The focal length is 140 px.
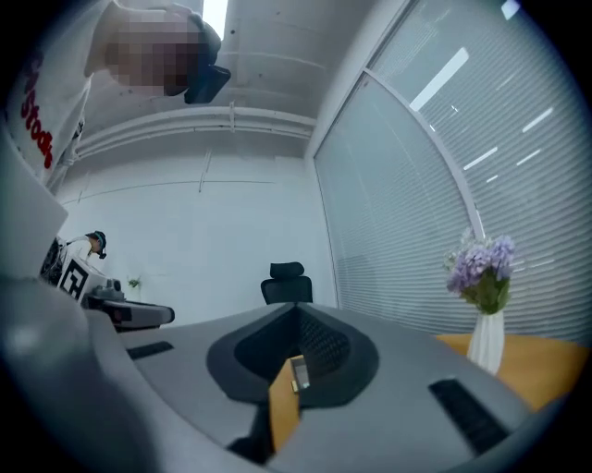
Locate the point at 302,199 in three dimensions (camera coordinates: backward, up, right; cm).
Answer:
(-155.8, 42.4, 5.6)

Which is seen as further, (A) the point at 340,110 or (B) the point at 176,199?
(B) the point at 176,199

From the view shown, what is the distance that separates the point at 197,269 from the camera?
111.6cm

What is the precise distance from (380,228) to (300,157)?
1487mm

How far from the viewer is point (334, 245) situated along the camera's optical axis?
120.3 cm

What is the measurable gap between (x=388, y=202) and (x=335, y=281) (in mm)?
801

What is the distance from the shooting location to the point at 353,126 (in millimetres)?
819

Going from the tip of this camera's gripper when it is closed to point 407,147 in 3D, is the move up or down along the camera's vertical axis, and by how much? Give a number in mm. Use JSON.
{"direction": "up", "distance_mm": 481}

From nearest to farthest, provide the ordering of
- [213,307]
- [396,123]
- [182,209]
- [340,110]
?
[396,123] → [340,110] → [213,307] → [182,209]

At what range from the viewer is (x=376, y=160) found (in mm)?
702

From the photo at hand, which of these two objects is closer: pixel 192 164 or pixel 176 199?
pixel 176 199

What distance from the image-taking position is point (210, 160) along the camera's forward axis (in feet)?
4.602

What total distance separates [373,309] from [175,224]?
184.5 centimetres

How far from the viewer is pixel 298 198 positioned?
155.1 centimetres

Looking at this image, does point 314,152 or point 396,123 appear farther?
point 314,152

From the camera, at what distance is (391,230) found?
0.656 meters

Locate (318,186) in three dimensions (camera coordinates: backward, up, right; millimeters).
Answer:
(-1393, 520, 223)

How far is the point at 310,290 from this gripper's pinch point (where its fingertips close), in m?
1.281

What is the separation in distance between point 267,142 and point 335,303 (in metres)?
2.073

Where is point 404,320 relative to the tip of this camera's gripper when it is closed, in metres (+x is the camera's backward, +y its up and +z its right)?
(-0.440, -0.375, 0.556)

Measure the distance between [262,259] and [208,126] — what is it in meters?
1.549

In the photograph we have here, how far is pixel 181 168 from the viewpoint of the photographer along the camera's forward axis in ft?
4.216

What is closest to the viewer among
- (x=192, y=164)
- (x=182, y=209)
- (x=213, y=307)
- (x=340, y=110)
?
(x=340, y=110)

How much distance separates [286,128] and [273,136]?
1.583 feet

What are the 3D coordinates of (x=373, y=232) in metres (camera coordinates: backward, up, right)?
(-0.783, 0.024, 0.458)

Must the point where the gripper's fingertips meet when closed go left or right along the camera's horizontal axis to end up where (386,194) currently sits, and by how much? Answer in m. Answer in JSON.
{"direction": "right", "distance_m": 0.492}

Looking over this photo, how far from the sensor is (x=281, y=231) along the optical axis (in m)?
1.406
